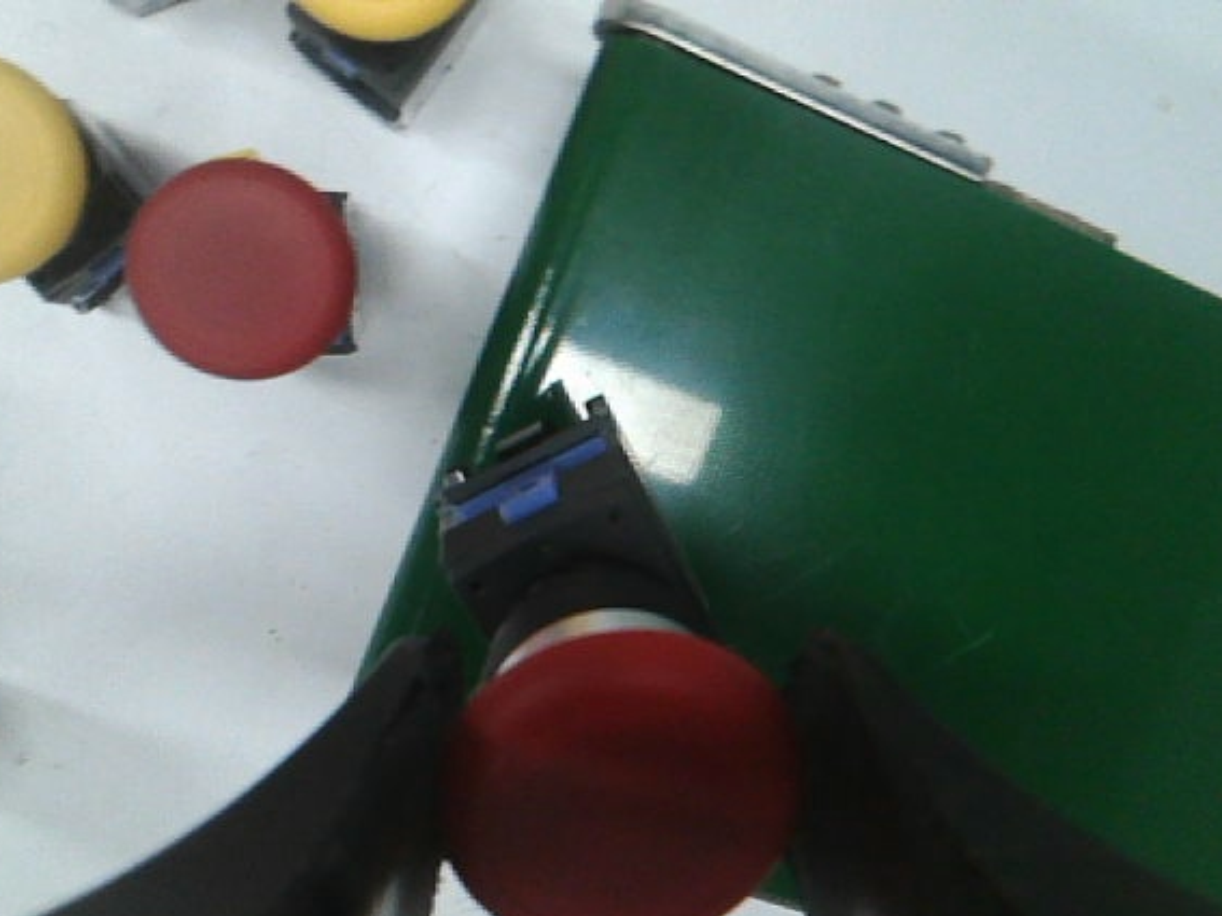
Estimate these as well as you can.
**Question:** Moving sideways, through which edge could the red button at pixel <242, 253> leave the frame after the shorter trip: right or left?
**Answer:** Left

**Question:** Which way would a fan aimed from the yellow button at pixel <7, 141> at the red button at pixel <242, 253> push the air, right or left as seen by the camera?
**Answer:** Right

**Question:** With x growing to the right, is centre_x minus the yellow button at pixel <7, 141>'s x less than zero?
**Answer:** No

